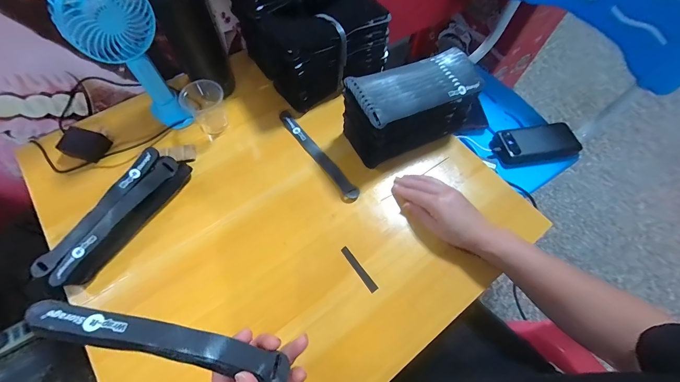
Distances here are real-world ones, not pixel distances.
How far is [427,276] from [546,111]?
156.2 cm

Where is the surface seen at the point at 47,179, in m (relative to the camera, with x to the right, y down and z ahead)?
(-0.461, -0.018, 0.470)

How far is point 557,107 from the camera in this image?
5.097ft

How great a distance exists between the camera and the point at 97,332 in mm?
227

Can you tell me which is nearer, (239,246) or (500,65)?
(239,246)

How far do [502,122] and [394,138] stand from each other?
378 mm

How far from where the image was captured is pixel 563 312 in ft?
1.207

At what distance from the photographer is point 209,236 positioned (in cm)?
42.9

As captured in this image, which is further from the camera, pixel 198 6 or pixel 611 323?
pixel 198 6

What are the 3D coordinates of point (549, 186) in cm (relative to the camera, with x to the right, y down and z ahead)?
(83.2, -1.8, 118.6)

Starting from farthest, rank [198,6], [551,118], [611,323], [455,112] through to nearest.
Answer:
[551,118] → [455,112] → [198,6] → [611,323]

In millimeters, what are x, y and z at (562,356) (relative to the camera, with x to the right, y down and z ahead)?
(305, 227, 408)

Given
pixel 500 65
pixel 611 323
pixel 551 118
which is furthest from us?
pixel 551 118

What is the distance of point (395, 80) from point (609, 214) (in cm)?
138.7

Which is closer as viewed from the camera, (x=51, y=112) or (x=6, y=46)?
(x=6, y=46)

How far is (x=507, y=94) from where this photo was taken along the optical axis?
0.725m

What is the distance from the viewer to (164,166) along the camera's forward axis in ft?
1.425

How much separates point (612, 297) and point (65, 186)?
30.45 inches

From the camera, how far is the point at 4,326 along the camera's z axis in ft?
2.692

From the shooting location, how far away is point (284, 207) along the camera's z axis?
17.35 inches

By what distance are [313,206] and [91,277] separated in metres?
0.306

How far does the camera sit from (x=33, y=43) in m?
0.449

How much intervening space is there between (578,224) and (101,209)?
58.30 inches
